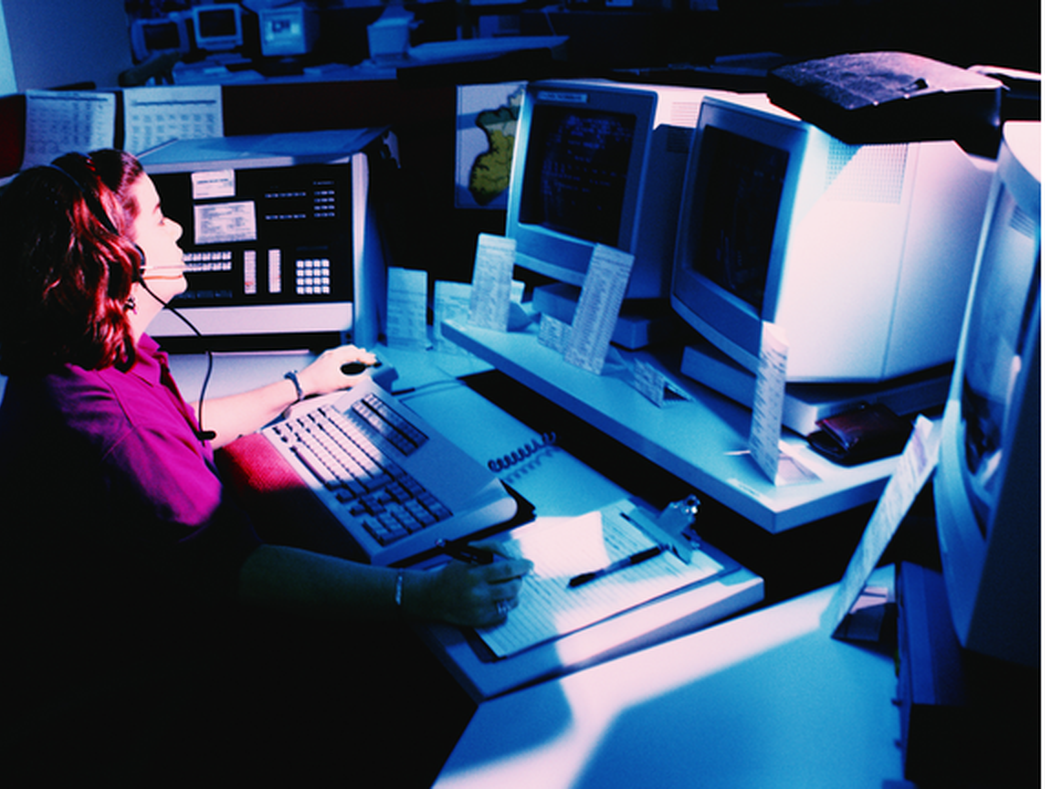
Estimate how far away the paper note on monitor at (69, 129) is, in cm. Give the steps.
Edge pixels: (25, 129), (115, 129)
Actual size across the view ≈ 26.0 cm
Apparent size = 115 − 25 = 90 px
Focal length ≈ 790 px
Distance = focal length × actual size / apparent size = 790 × 26.0 / 90 = 228.2 cm
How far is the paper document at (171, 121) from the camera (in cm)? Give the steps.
Edge pixels: (124, 119), (222, 119)
Actual size across the view ≈ 27.8 cm
Apparent size = 222 − 124 = 98 px
Distance = focal length × actual size / apparent size = 790 × 27.8 / 98 = 224.1 cm
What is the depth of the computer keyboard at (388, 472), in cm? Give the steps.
Edge pixels: (261, 431), (515, 513)
Actual size across the view ≈ 39.6 cm
Apparent size = √((515 − 261)² + (513 − 431)²) = 267 px
Distance = focal length × actual size / apparent size = 790 × 39.6 / 267 = 117.2 cm
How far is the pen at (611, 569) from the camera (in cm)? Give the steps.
Edge pixels: (567, 584), (666, 547)
Actual size across the view ≈ 13.6 cm
Apparent size = √((666 − 567)² + (584 − 547)²) = 106 px
Distance = focal length × actual size / apparent size = 790 × 13.6 / 106 = 101.4 cm
